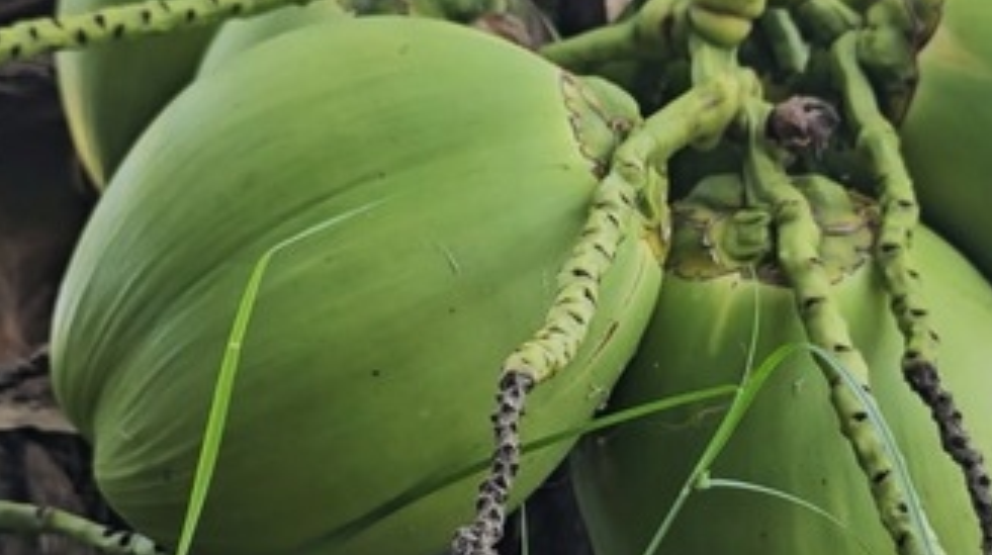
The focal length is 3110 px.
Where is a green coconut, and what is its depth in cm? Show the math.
Position in the image: (344, 292)
Edge pixels: (113, 504), (574, 80)
Apparent size = sqrt((574 - 113)^2 + (504 - 80)^2) = 626 px
Real size: about 20.9 cm
Distance = focal length * real size / apparent size = 3110 * 20.9 / 626 = 103.8 cm
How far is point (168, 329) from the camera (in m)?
1.048
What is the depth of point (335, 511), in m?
1.037
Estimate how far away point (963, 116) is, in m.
1.115
